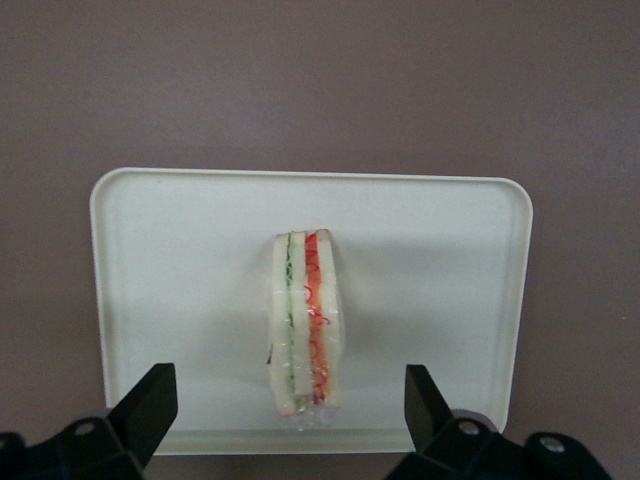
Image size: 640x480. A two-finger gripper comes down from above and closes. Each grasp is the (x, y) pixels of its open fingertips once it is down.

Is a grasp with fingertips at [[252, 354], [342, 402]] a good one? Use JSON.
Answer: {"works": true}

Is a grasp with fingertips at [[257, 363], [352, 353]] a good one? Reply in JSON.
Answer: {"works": true}

